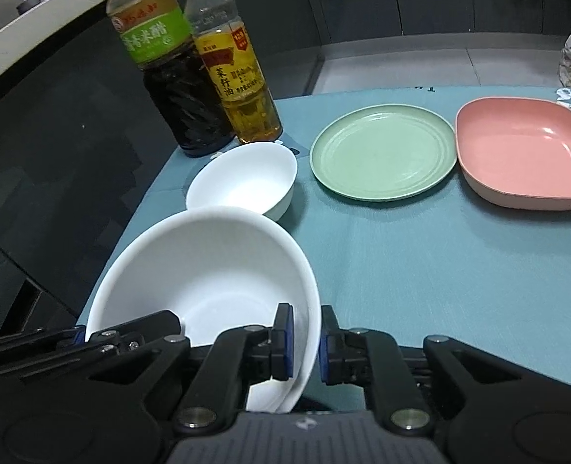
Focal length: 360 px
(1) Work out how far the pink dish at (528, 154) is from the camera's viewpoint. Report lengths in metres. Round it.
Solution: 0.28 m or so.
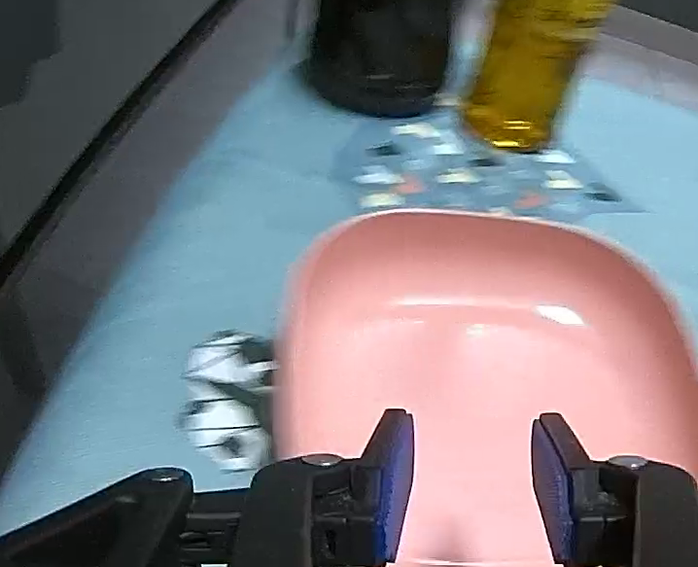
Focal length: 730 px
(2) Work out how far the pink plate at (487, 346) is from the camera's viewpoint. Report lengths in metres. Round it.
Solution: 0.25 m or so.
